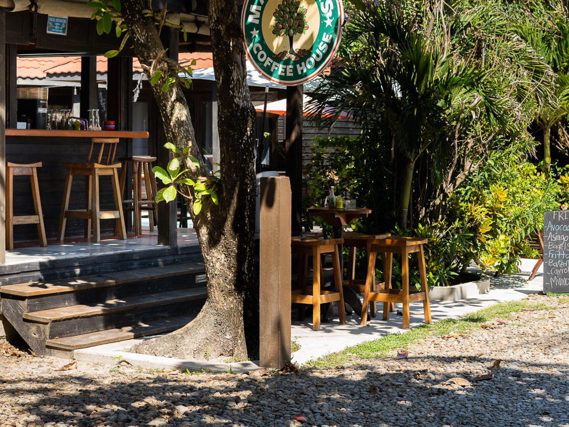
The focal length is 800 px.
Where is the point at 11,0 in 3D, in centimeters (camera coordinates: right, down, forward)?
(-223, -174, 650)

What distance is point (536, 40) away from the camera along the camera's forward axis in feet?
35.7

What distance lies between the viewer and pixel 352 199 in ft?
29.0

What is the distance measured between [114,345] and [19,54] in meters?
6.30

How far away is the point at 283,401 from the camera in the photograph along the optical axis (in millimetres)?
4829

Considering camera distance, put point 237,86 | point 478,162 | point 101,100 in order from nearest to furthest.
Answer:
point 237,86 → point 478,162 → point 101,100

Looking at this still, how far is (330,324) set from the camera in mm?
7333

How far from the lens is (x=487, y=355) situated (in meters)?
6.10

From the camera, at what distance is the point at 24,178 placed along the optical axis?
8698 mm

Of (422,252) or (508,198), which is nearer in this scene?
(422,252)

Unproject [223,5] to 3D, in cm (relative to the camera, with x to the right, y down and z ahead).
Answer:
(-42, -145, 553)

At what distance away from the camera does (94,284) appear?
6661 millimetres

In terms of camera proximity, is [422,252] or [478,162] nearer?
[422,252]

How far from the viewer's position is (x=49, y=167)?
29.2ft

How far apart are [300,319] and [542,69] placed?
4.41 metres

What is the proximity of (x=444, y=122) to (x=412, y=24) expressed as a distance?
1.12 metres

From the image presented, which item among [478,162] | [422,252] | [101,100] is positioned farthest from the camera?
[101,100]

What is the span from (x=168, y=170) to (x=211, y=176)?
16.0 inches

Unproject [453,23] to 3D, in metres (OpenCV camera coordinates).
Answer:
(1.77, -1.99, 8.25)

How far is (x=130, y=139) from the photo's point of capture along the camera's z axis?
33.2ft

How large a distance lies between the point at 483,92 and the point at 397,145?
1.14 meters

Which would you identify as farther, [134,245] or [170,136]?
[134,245]

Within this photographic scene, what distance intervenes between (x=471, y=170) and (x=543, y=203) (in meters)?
1.58
